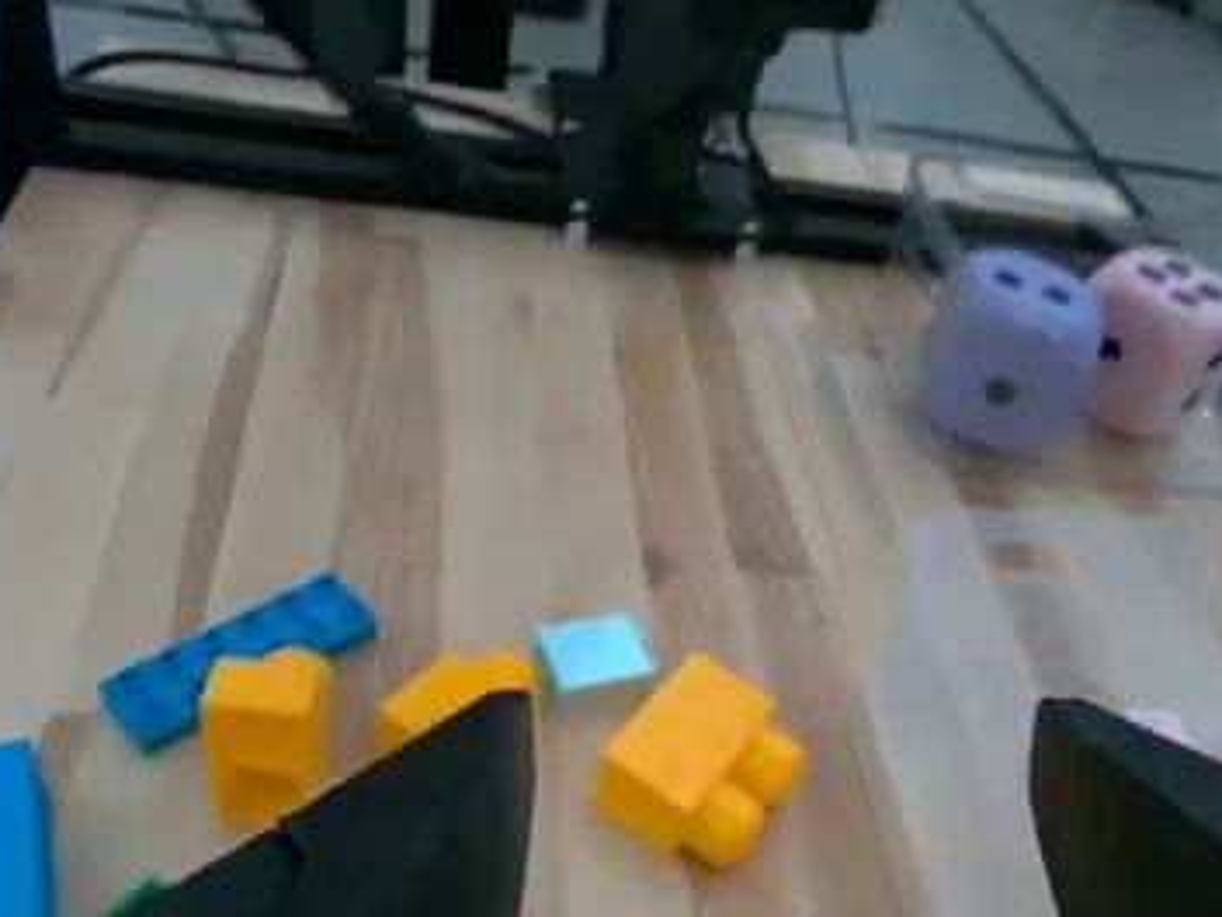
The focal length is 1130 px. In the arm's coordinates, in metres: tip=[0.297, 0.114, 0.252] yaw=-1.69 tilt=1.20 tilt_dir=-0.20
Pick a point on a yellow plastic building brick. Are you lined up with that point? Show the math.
Yellow plastic building brick: at (699, 762)
Spot straight below the gripper: below the image
Error right in the image ≈ 0.042 m
Error up in the image ≈ 0.175 m
Image right, in the arm's axes = (cos(yaw), sin(yaw)) = (cos(-1.69), sin(-1.69)) = (-0.119, -0.993)
Image up, in the arm's axes = (-sin(yaw), cos(yaw)) = (0.993, -0.119)
Move = error right * image right + error up * image up = 0.042 * (-0.119, -0.993) + 0.175 * (0.993, -0.119) = (0.169, -0.063) m
Target = tip + move = (0.297, 0.114) + (0.169, -0.063) = (0.466, 0.051) m
Length of the move = sqrt(0.169^2 + (-0.063)^2) = 0.180 m
Lined up (within 0.02 m)? 0.180 >= 0.02, so no
